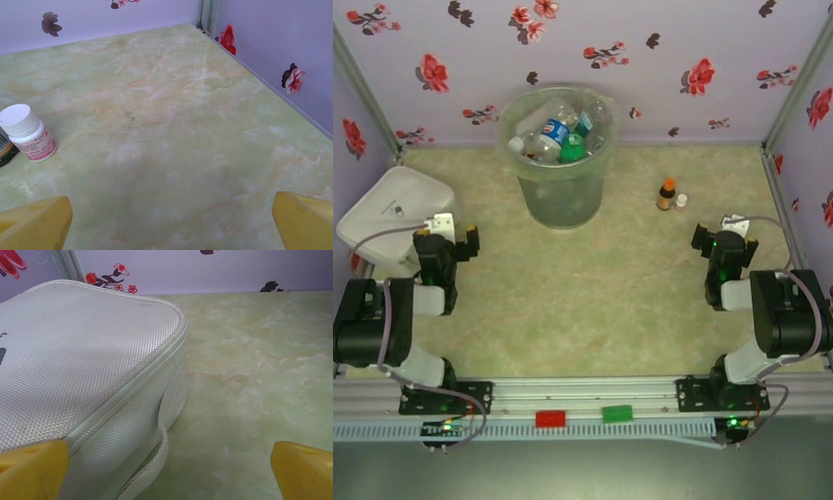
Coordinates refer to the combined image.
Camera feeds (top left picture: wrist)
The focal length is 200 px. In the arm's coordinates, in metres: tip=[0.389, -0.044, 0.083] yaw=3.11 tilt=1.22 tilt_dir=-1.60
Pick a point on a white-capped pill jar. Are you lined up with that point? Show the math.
White-capped pill jar: pixel (26, 133)
Where the gripper would land if lowered straight down: (173, 247)
Offset right in the image ~ -0.120 m
Offset up in the image ~ 0.074 m
Image right, in the arm's axes = (cos(yaw), sin(yaw)) = (cos(3.11), sin(3.11)) = (-1.000, 0.032)
Image up, in the arm's axes = (-sin(yaw), cos(yaw)) = (-0.032, -1.000)
Move = offset right * image right + offset up * image up = -0.120 * (-1.000, 0.032) + 0.074 * (-0.032, -1.000) = (0.118, -0.078) m
New position = tip + move = (0.389, -0.044) + (0.118, -0.078) = (0.507, -0.122) m
Distance to move = sqrt(0.118**2 + (-0.078)**2) = 0.141 m
Lined up (within 0.02 m)? 0.141 >= 0.02, so no
